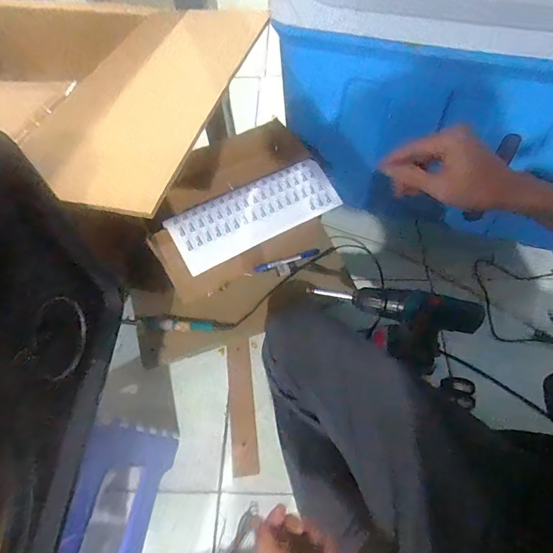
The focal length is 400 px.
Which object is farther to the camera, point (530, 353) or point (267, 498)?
point (530, 353)

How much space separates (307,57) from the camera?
0.570 metres

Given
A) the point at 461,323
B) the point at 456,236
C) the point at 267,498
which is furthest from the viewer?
the point at 456,236

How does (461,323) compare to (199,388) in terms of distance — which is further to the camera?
(199,388)

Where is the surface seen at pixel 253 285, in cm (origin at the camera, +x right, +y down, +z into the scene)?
(-4.3, 1.6, 75.9)

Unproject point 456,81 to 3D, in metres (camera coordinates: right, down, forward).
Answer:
(0.240, -0.261, 0.521)

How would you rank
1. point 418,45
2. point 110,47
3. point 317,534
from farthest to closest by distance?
point 110,47 > point 418,45 > point 317,534

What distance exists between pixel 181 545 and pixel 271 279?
0.439 metres

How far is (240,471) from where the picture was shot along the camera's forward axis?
2.165 feet

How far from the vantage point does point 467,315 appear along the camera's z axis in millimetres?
569

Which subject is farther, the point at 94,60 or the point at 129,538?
the point at 94,60

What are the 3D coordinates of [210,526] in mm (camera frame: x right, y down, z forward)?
(-101, 381, 633)

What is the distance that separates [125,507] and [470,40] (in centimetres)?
82.0

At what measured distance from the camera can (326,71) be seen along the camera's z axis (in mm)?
577

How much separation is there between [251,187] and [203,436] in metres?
0.425

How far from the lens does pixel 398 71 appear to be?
53.2 cm

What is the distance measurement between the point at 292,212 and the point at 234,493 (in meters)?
0.451

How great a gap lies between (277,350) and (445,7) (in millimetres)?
477

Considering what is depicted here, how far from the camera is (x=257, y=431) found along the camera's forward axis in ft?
2.216

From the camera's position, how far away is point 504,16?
0.439m

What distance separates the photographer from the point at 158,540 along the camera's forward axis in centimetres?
62.5

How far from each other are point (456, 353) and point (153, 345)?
54.9 cm

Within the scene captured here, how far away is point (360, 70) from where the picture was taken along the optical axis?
0.550 metres
